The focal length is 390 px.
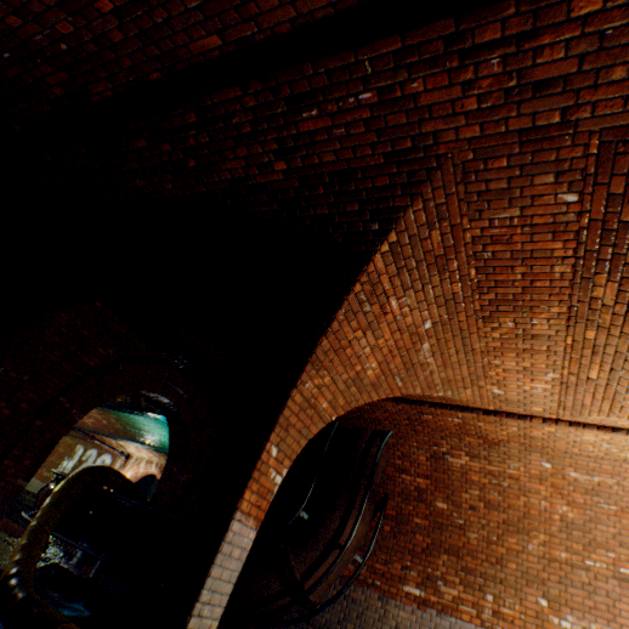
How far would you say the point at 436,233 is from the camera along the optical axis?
3401 mm

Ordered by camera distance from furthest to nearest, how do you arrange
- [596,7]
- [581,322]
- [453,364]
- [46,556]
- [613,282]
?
[46,556] > [453,364] > [581,322] > [613,282] > [596,7]

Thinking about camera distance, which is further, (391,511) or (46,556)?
(46,556)

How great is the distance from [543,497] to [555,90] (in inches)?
251

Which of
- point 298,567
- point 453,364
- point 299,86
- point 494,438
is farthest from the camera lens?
point 298,567

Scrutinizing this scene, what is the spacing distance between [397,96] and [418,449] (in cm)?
627

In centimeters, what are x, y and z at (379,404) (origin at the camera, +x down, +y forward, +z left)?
(153, 657, -113)

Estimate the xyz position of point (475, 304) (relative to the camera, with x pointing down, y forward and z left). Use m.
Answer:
(-0.11, 4.00, -1.71)

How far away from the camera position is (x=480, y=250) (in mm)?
3448

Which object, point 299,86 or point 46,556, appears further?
point 46,556

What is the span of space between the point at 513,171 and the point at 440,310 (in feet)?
5.52

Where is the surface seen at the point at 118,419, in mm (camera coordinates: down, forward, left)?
(4676, 17937, 8691)

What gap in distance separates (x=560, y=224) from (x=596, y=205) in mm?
277

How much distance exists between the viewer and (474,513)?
6819mm

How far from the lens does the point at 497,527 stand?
6.61 meters

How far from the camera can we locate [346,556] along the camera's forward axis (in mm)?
6652

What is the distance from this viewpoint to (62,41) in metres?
3.06

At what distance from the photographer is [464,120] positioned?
2524 millimetres

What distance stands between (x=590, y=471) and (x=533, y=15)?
628 cm

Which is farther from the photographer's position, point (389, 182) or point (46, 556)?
point (46, 556)

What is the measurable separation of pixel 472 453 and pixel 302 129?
237 inches

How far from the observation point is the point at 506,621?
19.9ft

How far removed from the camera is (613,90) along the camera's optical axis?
210cm
